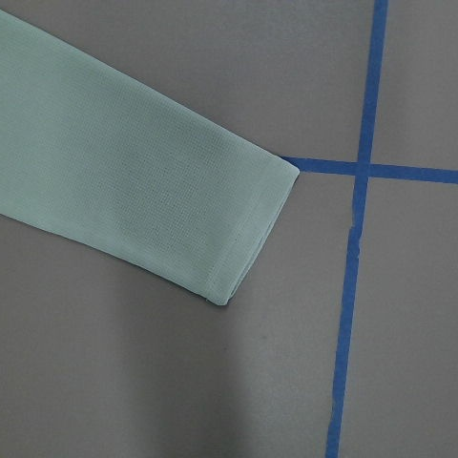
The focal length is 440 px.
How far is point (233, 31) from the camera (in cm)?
33.2
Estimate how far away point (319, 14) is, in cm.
32.8
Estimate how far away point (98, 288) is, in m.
0.357
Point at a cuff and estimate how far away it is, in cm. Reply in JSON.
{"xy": [252, 230], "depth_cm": 34.4}
